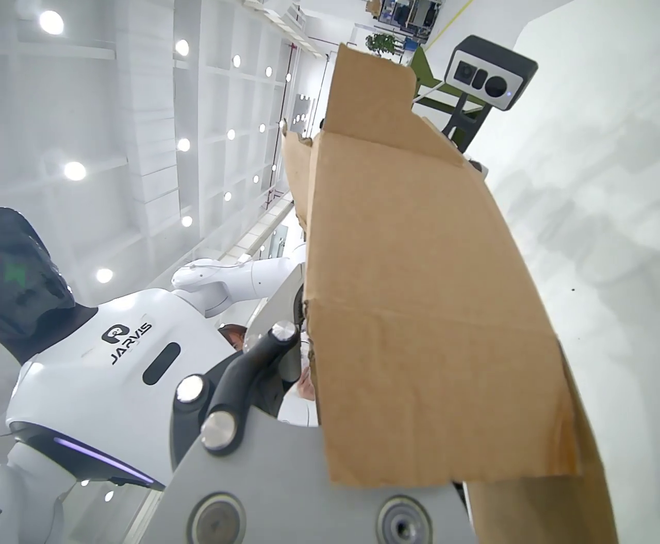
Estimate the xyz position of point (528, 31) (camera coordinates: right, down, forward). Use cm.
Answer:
(36.6, -42.0, 39.8)

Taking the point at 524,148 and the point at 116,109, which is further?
the point at 116,109

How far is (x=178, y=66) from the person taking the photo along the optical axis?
374.2 centimetres

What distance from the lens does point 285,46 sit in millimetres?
5511

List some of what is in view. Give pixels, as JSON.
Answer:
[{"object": "carton", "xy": [412, 309]}]

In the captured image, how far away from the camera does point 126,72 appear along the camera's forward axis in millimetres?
3177

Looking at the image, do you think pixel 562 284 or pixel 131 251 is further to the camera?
pixel 131 251

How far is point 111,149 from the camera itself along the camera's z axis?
346.8 cm

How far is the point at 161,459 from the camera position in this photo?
0.314 m

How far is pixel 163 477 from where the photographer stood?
0.318 metres

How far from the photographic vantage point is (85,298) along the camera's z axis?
3425 mm

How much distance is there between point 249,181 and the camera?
6.182 meters

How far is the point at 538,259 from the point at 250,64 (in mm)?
6343

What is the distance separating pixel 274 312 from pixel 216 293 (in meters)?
0.518

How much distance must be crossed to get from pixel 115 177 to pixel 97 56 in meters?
1.620

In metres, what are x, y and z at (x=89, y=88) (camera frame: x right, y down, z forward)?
(-3.190, -2.328, 2.968)

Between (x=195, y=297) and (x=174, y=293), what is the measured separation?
0.065 meters
